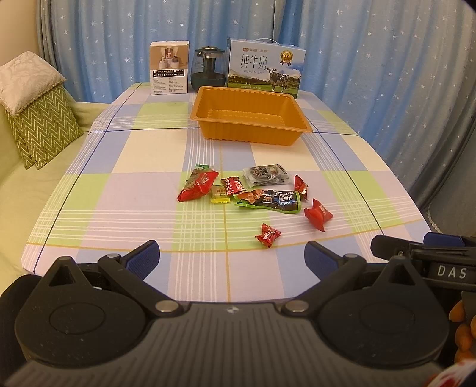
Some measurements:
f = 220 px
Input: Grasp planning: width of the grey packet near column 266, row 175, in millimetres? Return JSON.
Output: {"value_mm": 38}
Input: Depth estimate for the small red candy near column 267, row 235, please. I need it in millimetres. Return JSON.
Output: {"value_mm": 308}
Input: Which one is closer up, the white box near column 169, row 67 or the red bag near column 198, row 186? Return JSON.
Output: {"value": "red bag"}
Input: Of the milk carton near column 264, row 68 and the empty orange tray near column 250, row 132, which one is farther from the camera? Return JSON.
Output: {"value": "milk carton"}
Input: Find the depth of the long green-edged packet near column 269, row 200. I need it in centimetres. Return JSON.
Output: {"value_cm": 35.7}
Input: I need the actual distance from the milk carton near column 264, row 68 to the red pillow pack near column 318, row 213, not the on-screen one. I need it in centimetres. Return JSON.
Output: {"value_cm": 59.7}
